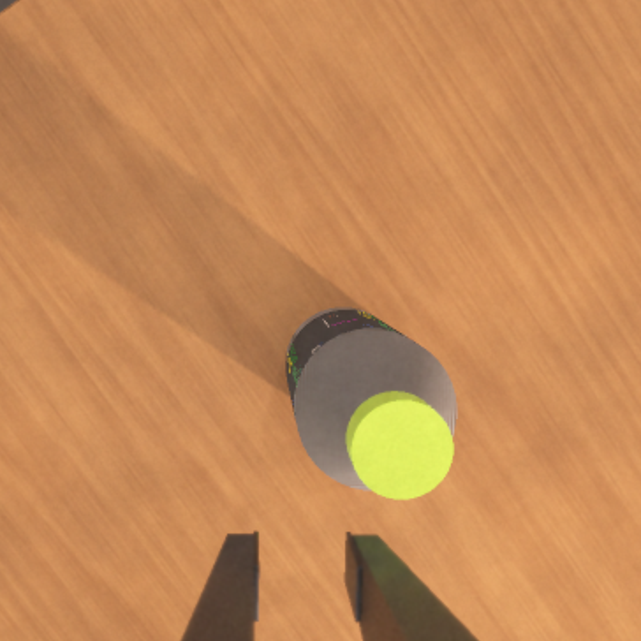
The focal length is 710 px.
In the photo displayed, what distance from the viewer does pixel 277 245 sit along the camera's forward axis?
35.3 cm

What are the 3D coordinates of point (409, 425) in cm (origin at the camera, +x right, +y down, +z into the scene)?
(2.6, 3.1, 21.2)

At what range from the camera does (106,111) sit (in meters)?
0.339

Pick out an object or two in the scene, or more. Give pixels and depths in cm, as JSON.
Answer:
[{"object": "bottle", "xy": [372, 404], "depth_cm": 21.6}]

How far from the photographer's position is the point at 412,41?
1.144 feet

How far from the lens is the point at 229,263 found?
0.352 m

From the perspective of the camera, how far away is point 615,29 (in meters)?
0.357

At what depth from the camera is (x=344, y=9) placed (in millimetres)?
344

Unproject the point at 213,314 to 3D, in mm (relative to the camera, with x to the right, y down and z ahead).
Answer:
(-54, -3, 354)

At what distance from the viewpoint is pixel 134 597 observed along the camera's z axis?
0.366 metres

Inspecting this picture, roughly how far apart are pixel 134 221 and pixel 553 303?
0.698 ft

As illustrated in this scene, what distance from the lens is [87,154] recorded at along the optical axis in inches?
13.39
